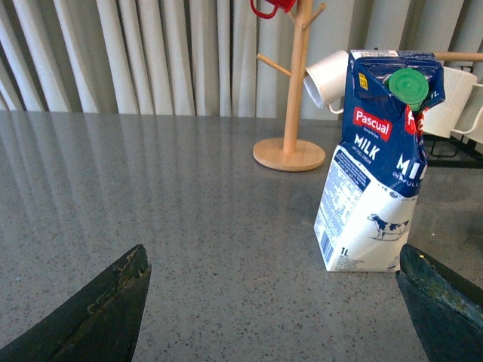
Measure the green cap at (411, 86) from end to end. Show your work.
Actual size ≈ 2.9 cm
Opposite edges: (395, 72), (424, 98)
Size in the image = √((424 − 395)² + (98 − 72)²) = 39 px
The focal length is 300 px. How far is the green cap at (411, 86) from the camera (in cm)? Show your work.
Distance from the camera = focal length × actual size / size in the image = 300 × 2.9 / 39 = 22.3 cm
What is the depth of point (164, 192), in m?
0.424
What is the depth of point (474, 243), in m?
0.349
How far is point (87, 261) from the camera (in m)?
0.300
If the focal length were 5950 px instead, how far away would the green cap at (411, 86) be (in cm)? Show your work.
Distance from the camera = focal length × actual size / size in the image = 5950 × 2.9 / 39 = 442.4 cm
